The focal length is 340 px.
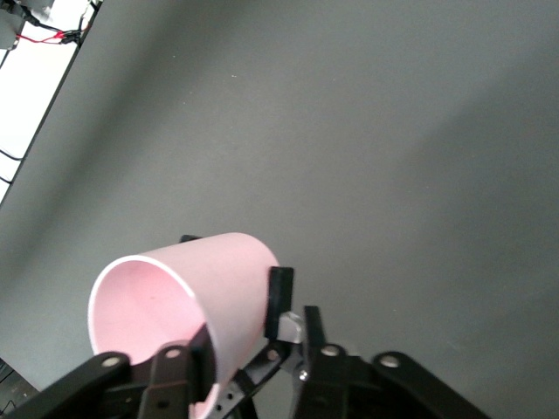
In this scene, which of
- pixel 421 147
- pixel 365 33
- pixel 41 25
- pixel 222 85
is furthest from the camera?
pixel 41 25

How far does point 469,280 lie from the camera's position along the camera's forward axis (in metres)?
0.554

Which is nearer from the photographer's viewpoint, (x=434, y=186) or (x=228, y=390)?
(x=228, y=390)

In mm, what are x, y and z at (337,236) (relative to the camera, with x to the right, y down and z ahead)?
(96, 45, 584)

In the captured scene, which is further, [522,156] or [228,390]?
[522,156]

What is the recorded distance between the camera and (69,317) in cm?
84.4

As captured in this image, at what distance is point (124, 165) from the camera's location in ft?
2.117

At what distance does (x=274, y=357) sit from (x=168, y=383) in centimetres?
8.7

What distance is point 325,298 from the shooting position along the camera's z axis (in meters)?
0.635

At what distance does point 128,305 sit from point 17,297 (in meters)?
0.940

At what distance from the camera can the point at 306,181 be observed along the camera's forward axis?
1.852ft

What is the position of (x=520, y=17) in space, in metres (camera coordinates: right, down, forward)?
(0.300, -0.243, 0.422)

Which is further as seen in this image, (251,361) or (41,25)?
(41,25)

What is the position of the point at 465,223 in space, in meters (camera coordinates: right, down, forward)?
(0.288, 0.021, 0.525)

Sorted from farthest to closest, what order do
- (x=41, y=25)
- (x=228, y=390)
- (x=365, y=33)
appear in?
(x=41, y=25) → (x=365, y=33) → (x=228, y=390)

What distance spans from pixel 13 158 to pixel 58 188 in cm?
11.9

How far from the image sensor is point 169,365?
0.110 metres

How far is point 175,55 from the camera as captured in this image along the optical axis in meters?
0.546

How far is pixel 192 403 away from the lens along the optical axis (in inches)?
3.51

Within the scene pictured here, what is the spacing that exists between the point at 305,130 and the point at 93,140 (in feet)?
1.347

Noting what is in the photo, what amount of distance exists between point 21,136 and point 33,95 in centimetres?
9.9

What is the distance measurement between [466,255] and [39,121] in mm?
824

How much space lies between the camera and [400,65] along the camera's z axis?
0.472 meters
